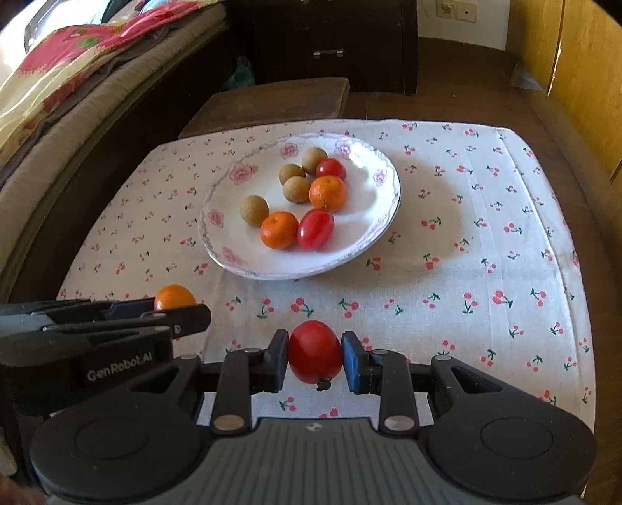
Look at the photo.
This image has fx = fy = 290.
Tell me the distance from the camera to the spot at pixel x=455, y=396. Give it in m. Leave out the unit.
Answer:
0.063
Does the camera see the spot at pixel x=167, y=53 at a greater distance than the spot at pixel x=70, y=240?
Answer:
Yes
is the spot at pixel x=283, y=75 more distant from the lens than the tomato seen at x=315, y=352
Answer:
Yes
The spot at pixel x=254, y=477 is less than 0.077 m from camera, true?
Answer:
Yes
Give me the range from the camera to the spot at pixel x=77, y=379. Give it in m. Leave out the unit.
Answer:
0.074
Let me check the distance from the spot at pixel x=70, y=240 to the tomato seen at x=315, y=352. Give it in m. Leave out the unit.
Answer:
0.417
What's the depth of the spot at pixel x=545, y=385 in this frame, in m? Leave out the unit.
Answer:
0.149
